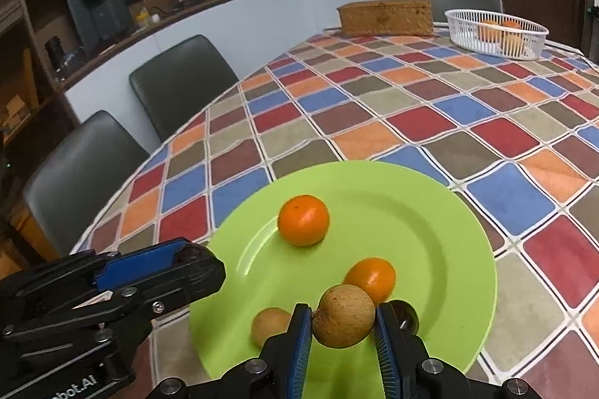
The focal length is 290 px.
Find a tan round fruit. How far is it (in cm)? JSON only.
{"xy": [344, 315], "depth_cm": 10.8}
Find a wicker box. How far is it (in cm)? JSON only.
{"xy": [386, 17], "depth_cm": 59.6}
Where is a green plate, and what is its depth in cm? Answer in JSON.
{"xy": [389, 212], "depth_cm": 23.0}
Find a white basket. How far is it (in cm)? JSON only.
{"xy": [470, 32], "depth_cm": 47.7}
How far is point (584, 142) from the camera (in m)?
0.262
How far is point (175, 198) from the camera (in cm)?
31.8
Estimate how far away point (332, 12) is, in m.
1.446
